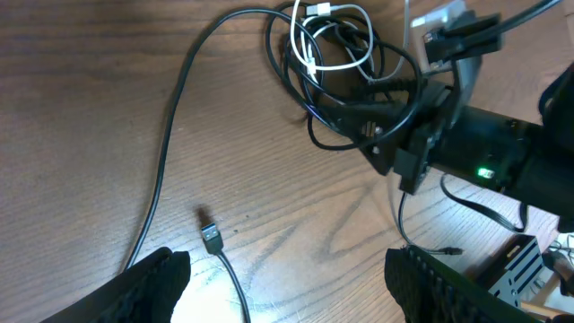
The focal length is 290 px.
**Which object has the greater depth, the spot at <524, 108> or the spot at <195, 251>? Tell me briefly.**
the spot at <524, 108>

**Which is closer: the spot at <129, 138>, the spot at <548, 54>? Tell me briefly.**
That's the spot at <129, 138>.

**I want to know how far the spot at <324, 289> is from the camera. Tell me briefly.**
12.3 inches from the camera.

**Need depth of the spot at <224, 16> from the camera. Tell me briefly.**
I'd estimate 10.8 inches.

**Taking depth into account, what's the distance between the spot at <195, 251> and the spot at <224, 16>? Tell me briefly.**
8.6 inches or so.

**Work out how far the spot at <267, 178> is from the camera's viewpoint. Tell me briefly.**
The spot at <267, 178> sits about 11.5 inches away.

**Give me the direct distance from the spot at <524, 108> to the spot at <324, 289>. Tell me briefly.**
About 19.3 inches apart.

